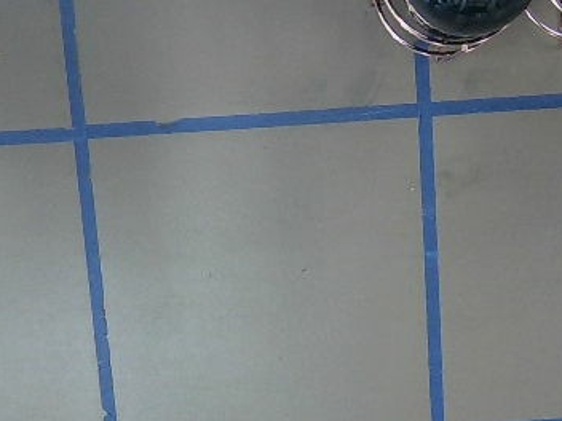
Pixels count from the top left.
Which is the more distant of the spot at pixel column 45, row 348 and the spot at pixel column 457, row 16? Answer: spot at pixel column 45, row 348
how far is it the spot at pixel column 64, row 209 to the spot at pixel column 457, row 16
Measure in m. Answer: 0.328
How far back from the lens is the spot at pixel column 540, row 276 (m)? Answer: 0.523
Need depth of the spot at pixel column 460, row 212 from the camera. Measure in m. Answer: 0.524
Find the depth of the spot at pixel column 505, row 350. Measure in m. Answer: 0.533
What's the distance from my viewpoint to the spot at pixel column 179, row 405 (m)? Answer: 0.565
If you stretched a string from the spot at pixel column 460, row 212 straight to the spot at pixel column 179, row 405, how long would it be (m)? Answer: 0.255
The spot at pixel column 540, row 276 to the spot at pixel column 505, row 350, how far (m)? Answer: 0.061
